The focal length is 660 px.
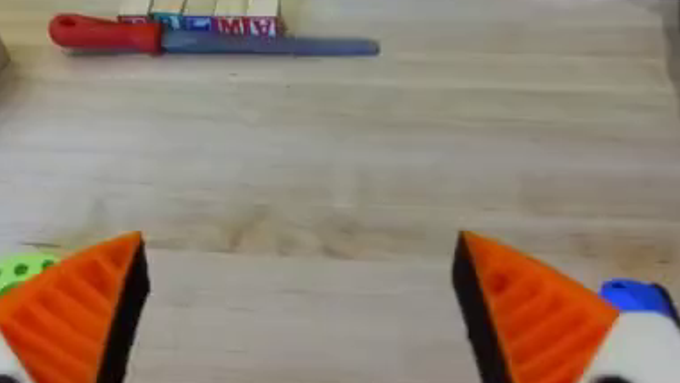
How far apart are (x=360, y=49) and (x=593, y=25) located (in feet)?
0.731

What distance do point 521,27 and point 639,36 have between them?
0.349 ft

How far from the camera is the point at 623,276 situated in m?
0.479

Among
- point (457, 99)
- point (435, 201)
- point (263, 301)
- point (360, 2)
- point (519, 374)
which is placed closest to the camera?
point (519, 374)

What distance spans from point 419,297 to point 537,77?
0.833 feet

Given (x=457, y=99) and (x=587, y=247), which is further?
(x=457, y=99)

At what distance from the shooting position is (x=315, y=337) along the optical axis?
0.443m

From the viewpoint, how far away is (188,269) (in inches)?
18.67

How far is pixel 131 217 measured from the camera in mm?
502

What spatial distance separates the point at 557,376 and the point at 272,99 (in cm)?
47.7

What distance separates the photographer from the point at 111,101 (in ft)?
1.903

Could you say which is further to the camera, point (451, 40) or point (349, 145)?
point (451, 40)

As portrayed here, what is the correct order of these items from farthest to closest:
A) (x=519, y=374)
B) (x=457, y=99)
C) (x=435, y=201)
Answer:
1. (x=457, y=99)
2. (x=435, y=201)
3. (x=519, y=374)

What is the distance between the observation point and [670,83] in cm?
59.8

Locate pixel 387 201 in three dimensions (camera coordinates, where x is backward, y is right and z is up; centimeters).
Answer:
(-51.5, 3.6, -0.8)

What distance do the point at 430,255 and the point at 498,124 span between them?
0.147 meters

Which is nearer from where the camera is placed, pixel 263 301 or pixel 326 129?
pixel 263 301

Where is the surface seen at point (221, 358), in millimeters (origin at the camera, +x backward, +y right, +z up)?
(-432, -80, -113)

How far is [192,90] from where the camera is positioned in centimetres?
58.9

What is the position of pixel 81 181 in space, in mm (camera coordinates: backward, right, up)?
(-523, -212, 8)

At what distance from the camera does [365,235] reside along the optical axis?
0.495m

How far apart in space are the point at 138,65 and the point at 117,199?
16.0 centimetres

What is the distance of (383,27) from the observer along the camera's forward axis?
0.644 m
